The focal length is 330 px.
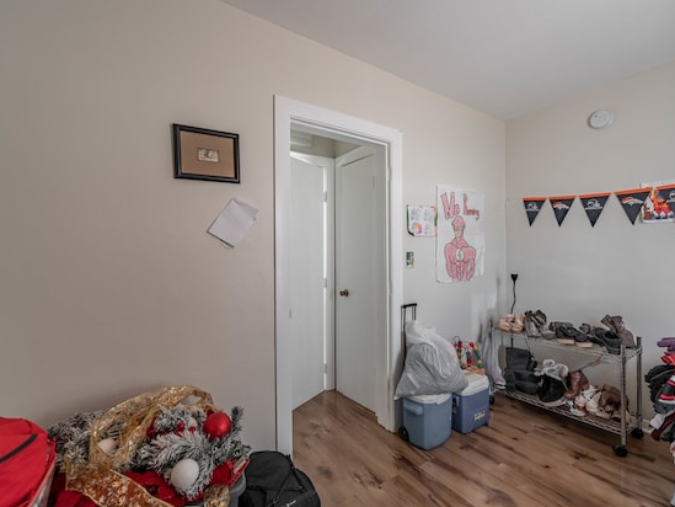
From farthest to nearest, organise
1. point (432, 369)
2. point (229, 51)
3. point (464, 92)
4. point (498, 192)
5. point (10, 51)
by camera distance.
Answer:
point (498, 192) > point (464, 92) > point (432, 369) > point (229, 51) > point (10, 51)

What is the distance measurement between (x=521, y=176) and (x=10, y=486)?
11.7 ft

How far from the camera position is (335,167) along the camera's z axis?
308cm

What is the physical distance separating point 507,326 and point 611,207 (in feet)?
3.92

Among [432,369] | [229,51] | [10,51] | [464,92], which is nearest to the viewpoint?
[10,51]

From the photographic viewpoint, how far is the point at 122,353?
1.44 metres

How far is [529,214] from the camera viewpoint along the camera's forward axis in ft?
9.59

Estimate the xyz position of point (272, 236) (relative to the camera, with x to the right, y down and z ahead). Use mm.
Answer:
(-349, -90, 1780)

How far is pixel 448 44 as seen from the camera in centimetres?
193

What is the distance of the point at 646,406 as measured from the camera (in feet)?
7.46

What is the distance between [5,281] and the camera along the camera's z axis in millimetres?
1251

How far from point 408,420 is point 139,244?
6.44ft

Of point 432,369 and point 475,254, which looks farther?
point 475,254

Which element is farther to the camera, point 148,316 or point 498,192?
point 498,192

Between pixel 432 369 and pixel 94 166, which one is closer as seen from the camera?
pixel 94 166

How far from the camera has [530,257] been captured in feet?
9.59

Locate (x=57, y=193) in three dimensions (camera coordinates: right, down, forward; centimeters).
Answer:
(-110, -24, 132)

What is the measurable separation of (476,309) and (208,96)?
2612 millimetres

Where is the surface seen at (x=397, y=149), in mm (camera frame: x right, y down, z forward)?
(438, -749, 2343)

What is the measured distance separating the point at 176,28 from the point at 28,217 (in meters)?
1.02

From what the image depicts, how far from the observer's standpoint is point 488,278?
3002 millimetres

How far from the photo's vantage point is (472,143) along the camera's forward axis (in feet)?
9.36

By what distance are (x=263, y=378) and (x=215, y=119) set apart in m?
1.34
